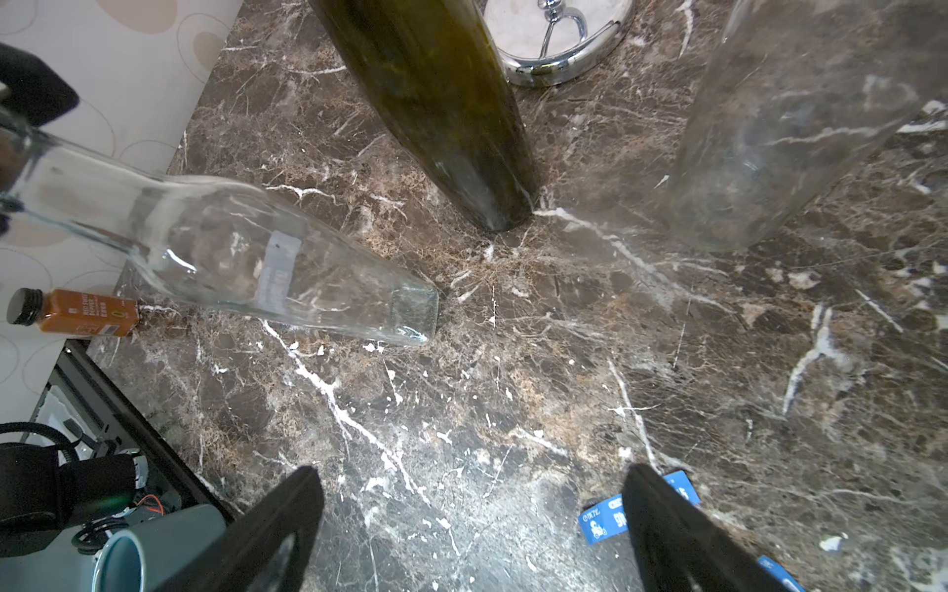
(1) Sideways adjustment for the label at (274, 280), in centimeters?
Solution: 9.9 cm left
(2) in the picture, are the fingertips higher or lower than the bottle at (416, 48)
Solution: lower
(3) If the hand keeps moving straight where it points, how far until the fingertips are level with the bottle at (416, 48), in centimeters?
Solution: 10.7 cm
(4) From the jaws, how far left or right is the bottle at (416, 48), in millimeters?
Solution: 25 mm left
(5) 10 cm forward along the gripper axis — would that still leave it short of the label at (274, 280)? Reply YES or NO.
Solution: NO
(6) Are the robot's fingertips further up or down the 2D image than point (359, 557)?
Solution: up
